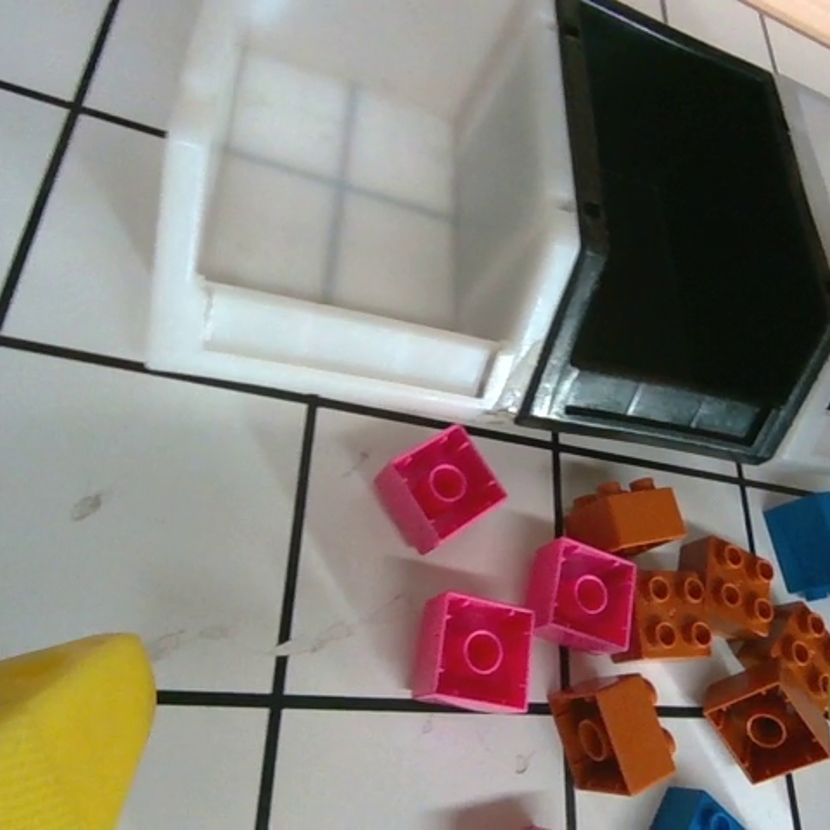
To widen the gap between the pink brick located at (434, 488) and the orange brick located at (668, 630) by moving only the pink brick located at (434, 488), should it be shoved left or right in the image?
left
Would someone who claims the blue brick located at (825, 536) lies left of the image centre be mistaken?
yes
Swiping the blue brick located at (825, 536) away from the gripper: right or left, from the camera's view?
right
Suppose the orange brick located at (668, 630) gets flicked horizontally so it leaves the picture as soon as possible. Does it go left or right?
right
